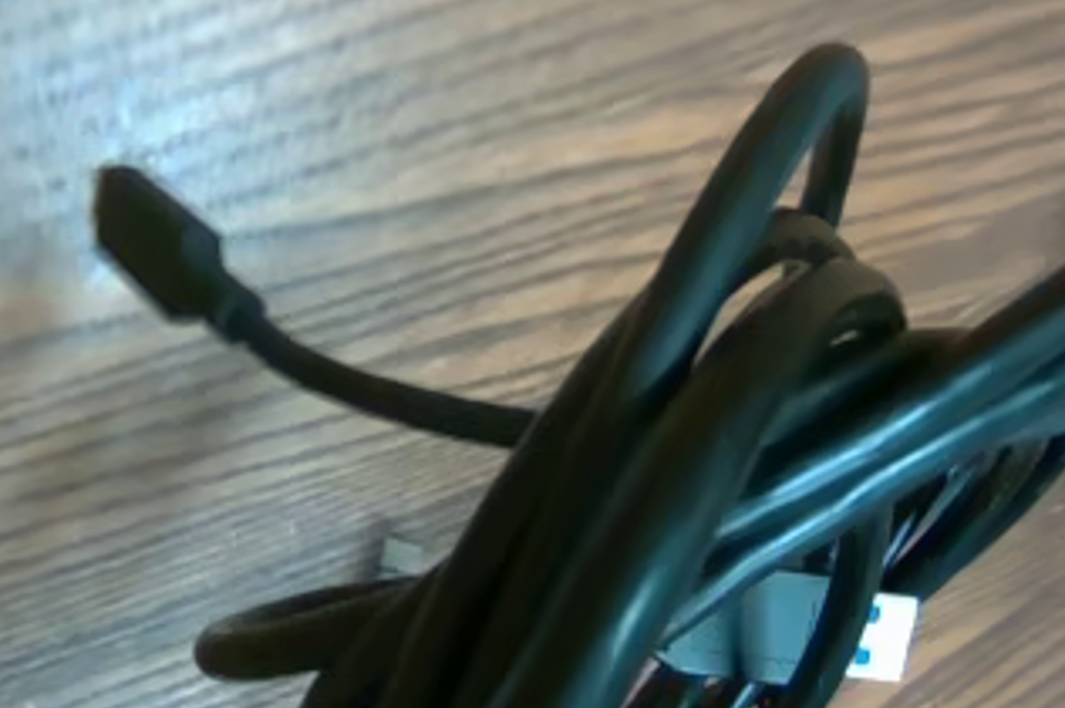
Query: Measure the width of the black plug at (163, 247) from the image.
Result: 1.8 cm.
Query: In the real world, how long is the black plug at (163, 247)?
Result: 3.9 cm.
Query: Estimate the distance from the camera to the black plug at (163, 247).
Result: 22.1 cm.
